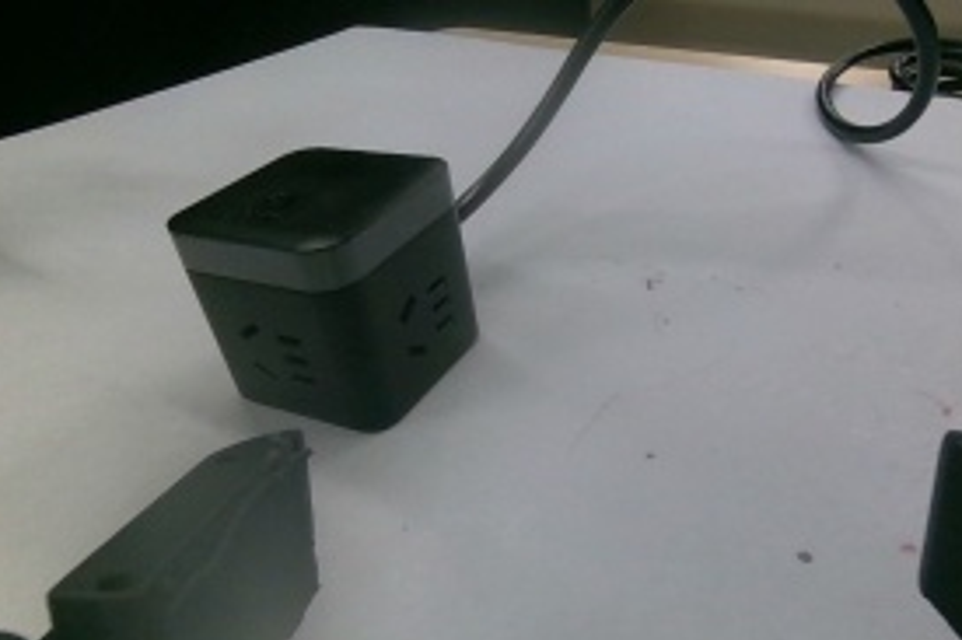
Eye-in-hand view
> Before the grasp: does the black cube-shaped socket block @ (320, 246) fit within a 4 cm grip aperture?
No
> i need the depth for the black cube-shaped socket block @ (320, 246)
The black cube-shaped socket block @ (320, 246) sits about 6.9 in away.
